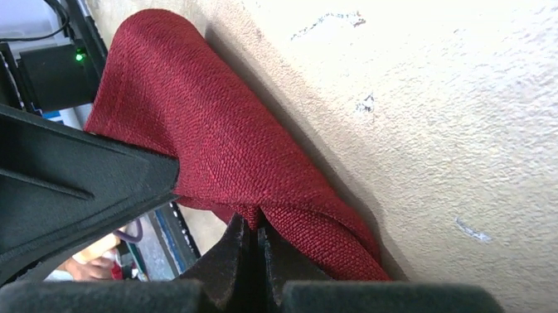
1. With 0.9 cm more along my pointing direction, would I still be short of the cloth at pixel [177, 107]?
yep
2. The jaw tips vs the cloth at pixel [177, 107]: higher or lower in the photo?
lower
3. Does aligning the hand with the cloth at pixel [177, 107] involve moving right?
nope
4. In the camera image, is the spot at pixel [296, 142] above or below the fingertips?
above
